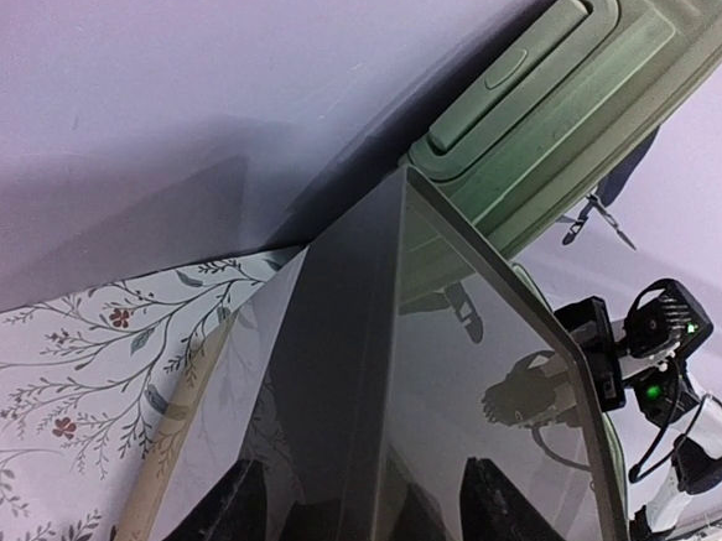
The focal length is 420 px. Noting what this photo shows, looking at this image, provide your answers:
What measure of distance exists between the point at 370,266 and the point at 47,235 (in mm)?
177

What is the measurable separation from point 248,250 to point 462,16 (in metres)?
0.287

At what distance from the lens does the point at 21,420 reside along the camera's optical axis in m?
0.182

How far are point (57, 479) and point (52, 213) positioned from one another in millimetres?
152

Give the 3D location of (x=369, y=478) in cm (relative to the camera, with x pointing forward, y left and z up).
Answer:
(8.4, -0.2, -4.5)

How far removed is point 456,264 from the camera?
0.650ft

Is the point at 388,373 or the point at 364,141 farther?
the point at 364,141

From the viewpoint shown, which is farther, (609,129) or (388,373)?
(609,129)

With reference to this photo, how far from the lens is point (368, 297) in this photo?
0.138 m

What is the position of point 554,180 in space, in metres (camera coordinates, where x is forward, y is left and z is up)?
(0.270, -0.135, 0.063)

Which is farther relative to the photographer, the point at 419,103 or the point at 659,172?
the point at 659,172

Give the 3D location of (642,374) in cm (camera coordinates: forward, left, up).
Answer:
(34.6, -27.8, -10.3)

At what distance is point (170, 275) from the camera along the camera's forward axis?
32.4 centimetres

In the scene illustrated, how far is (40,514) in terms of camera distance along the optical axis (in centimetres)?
16.2

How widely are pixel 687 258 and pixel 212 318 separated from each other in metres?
0.888

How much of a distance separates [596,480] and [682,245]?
76.1 centimetres

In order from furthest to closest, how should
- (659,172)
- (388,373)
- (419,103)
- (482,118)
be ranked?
(659,172) → (419,103) → (482,118) → (388,373)

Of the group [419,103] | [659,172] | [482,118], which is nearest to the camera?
[482,118]

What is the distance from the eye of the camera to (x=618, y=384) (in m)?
0.298

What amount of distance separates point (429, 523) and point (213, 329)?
27.3 centimetres

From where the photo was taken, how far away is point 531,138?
0.256 metres

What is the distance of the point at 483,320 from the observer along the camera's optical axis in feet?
0.621

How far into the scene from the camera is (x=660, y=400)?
1.127 feet
